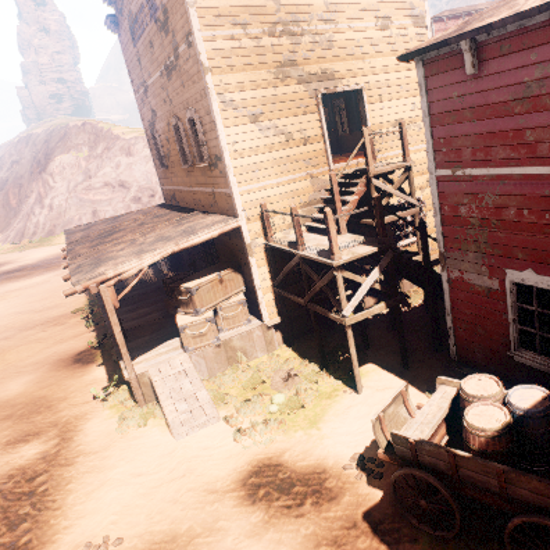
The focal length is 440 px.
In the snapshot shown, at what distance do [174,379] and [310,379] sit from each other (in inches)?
139

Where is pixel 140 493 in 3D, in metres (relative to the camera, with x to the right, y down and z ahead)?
(-2.55, 4.29, 9.42)

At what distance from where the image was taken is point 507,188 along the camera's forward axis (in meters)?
6.59

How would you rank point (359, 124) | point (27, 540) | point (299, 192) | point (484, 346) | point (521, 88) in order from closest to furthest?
1. point (521, 88)
2. point (484, 346)
3. point (27, 540)
4. point (299, 192)
5. point (359, 124)

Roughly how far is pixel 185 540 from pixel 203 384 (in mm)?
4373

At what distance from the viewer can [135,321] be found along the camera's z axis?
16.5 meters

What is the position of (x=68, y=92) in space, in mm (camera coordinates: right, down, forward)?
(-35714, -32474, 82661)

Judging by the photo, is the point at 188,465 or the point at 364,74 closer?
the point at 188,465

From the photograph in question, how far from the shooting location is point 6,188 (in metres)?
66.1

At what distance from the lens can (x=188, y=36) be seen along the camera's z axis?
1183cm

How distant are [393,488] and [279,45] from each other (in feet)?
36.8

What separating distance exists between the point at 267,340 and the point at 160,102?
963 cm

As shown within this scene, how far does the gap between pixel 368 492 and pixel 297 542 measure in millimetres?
1441

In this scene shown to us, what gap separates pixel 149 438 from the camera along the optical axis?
11.2 meters

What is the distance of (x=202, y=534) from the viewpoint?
8033 mm

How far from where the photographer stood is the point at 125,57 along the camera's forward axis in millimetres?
19621

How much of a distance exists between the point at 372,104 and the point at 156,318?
10.3 m

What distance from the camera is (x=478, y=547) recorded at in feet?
20.6

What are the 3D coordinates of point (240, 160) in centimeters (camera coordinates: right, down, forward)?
(-87, -318, 1237)

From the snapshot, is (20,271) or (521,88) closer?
(521,88)

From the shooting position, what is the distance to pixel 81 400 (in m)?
13.9

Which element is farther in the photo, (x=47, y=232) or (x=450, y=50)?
(x=47, y=232)

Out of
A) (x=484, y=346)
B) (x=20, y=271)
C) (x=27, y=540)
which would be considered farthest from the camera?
(x=20, y=271)
